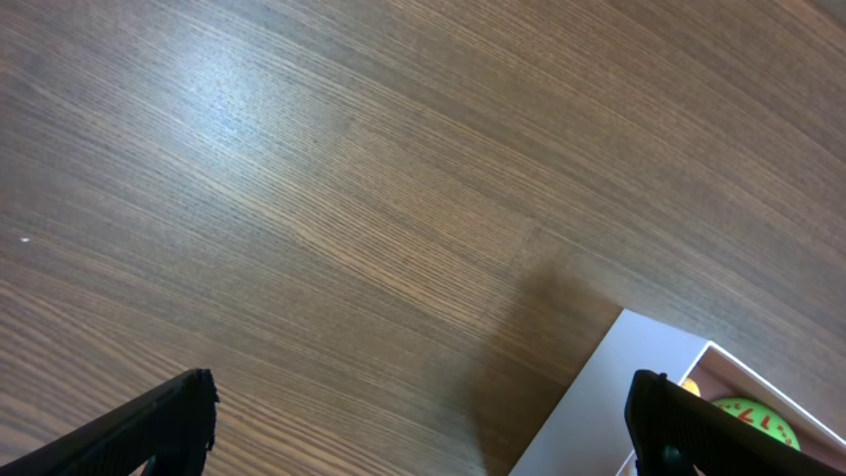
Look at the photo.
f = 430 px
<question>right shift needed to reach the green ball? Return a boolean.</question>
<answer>true</answer>
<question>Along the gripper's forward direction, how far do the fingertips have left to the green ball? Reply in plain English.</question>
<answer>16.4 cm more.</answer>
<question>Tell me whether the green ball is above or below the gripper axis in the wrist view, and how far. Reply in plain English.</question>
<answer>Go 19.5 cm down.</answer>
